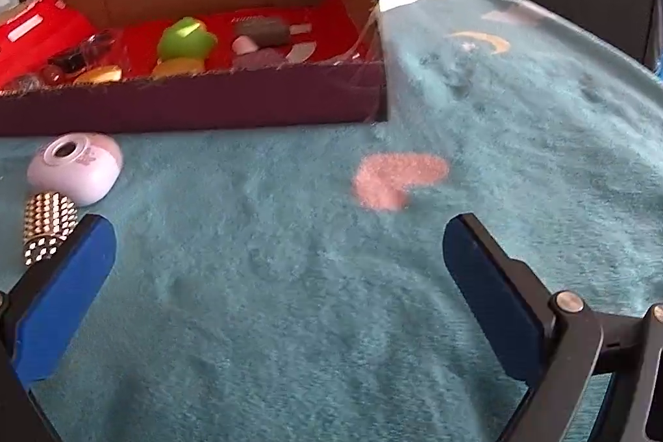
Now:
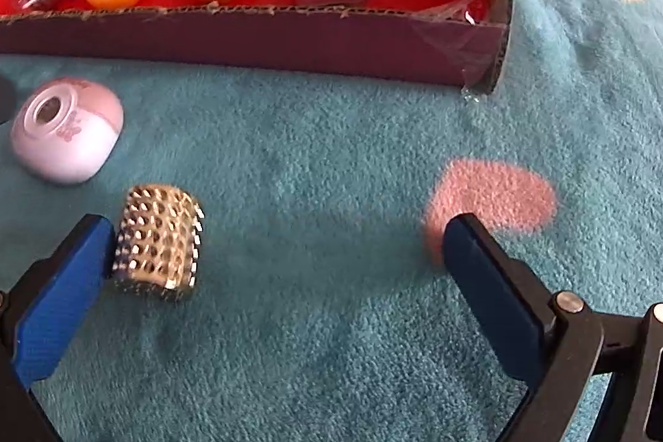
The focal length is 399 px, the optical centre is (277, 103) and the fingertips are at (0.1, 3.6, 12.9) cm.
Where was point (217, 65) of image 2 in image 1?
[186, 130]
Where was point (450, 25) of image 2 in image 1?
[345, 66]
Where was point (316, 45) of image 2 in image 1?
[261, 98]
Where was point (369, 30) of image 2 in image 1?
[294, 80]
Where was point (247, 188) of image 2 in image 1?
[224, 191]
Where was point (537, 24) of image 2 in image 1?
[418, 77]
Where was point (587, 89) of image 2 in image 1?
[461, 107]
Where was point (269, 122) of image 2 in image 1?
[232, 155]
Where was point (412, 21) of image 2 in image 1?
[320, 67]
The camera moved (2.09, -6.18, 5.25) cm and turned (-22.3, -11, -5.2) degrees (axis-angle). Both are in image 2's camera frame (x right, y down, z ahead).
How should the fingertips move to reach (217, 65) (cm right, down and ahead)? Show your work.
Same point in image 1: (186, 130)
Lens distortion: small
Corrected for the turn = (186, 130) rotated by (22.3, 11, 5.2) degrees = (267, -34)
Disparity in y = -34 − 65 = -99 px
Pixels from centre = -34 − 103 = -137 px
Depth = (focal length × move down − pixels from centre × move ahead) / disparity = (399 × (-6.18) − (-137) × 5.25) / (-99) = (-2465.82 − (-719.25)) / (-99) = -1746.57 / (-99) = 17.6 cm
Right of the camera = (x − centre x) × depth / focal length = (217 − 277) × 17.6 / 399 = -2.6 cm
Down from the camera = (y − centre y) × depth / focal length = (65 − 103) × 17.6 / 399 = -1.7 cm
From the fingertips = (right, down, depth) − fingertips = (-2.6, -1.7, 17.6) − (0.1, 3.6, 12.9) = (-2.7, -5.3, 4.7) cm
Would closing now pinch that exact spot? no
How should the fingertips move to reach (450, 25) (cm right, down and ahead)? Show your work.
Same point in image 1: (345, 66)
Lens distortion: significant, but it mostly cancels in the depth
Corrected for the turn = (345, 66) rotated by (22.3, 11, 5.2) degrees = (454, -102)
Disparity in y = -102 − 25 = -127 px
Pixels from centre = -102 − 103 = -205 px
Depth = (focal length × move down − pixels from centre × move ahead) / disparity = (399 × (-6.18) − (-205) × 5.25) / (-127) = (-2465.82 − (-1076.25)) / (-127) = -1389.57 / (-127) = 10.9 cm
Right of the camera ≈ 5.1 cm
Down from the camera ≈ -2.3 cm
From the fingertips = (right, down, depth) − fingertips = (5.1, -2.3, 10.9) − (0.1, 3.6, 12.9) = (5.0, -5.9, -2.0) cm
Would closing now pinch that exact spot? no
